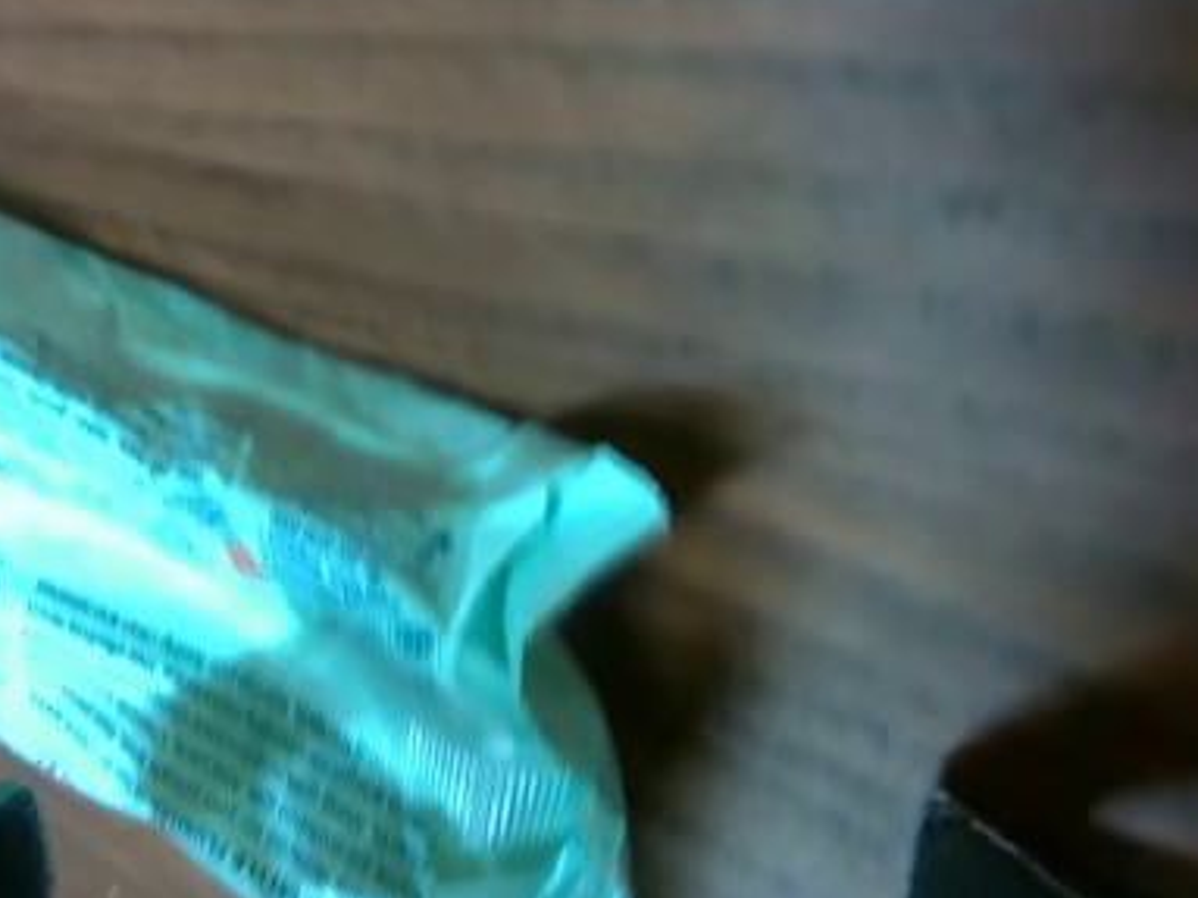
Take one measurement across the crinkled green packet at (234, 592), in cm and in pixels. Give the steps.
True size ≈ 5.4 cm
Edges: (143, 818), (330, 357)
Size in pixels = √((330 − 143)² + (818 − 357)²) = 497 px
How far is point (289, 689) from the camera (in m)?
0.10
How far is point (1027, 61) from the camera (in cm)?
7.9
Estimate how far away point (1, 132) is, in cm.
14.7
